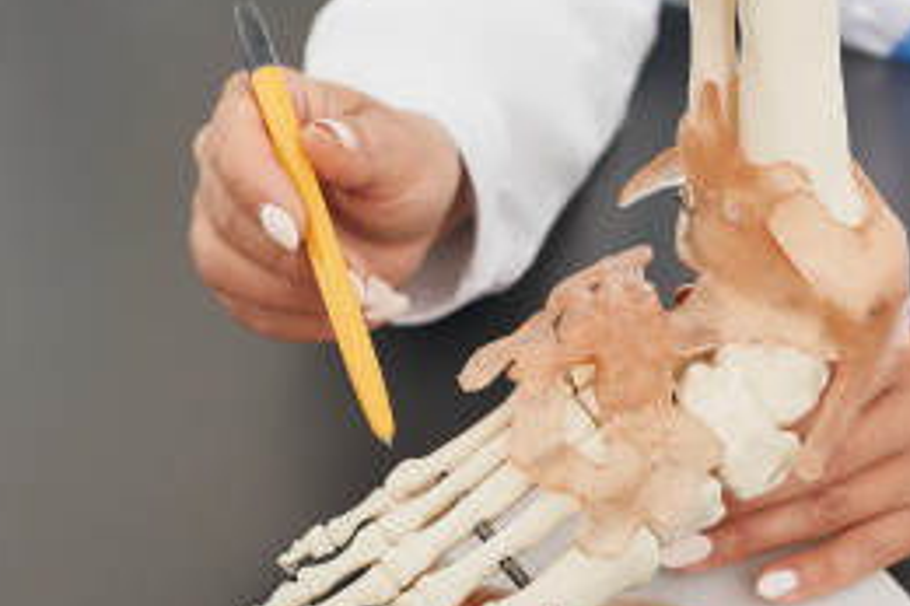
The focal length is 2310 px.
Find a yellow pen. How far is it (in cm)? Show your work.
Pixel: (316, 222)
Edge pixels: (243, 1), (390, 443)
Size in the image = √((390 − 243)² + (443 − 1)²) = 466 px
Real size ≈ 13.9 cm
Distance = focal length × real size ÷ size in the image = 2310 × 13.9 ÷ 466 = 68.9 cm
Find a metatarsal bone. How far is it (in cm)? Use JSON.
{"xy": [491, 555], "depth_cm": 61.7}
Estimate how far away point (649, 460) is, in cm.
62.7
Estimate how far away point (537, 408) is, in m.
0.633
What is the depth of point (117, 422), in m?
0.775
